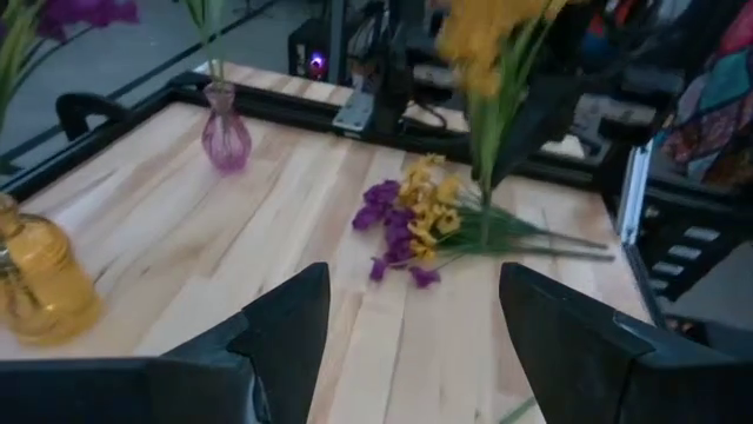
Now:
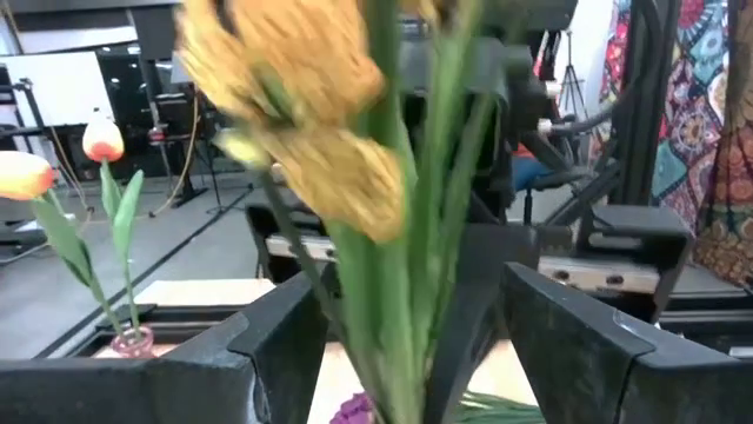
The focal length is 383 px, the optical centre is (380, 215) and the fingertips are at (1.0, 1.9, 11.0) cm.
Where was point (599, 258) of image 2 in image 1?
[625, 99]
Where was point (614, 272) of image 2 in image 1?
[630, 108]
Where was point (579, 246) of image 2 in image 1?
[614, 88]
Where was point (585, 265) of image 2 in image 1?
[615, 102]
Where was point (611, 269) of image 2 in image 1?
[629, 106]
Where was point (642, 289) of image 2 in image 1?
[643, 119]
